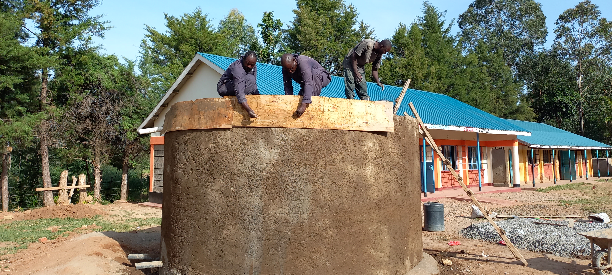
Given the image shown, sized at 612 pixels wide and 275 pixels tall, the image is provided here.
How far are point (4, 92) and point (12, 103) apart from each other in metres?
0.42

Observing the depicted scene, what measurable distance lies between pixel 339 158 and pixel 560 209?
1034 centimetres

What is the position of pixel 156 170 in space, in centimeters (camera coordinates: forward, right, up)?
(1469, -542, -122)

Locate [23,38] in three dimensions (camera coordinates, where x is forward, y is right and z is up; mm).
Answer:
(15078, -10531, 3687)

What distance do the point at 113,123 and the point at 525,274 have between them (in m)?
15.4

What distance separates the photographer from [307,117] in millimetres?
4352

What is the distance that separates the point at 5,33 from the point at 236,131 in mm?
12351

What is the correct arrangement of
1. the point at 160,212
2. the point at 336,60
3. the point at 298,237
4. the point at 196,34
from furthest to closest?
the point at 336,60 → the point at 196,34 → the point at 160,212 → the point at 298,237

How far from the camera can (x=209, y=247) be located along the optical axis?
14.1 ft

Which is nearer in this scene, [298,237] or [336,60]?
[298,237]

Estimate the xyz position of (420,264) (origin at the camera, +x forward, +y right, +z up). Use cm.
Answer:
(529, 150, -166)

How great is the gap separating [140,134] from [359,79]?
1271 cm

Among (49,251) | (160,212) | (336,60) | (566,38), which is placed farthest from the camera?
(566,38)

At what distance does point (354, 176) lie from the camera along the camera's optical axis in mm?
4438

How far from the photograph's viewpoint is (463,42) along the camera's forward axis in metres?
44.8

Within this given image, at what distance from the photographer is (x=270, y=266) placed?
165 inches

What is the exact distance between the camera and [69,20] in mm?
15867

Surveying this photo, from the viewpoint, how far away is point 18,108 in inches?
525

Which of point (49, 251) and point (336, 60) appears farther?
point (336, 60)

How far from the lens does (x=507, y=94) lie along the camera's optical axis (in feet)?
122

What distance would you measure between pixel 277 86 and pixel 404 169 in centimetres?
816

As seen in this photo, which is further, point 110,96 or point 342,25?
point 342,25

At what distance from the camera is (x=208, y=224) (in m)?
4.33
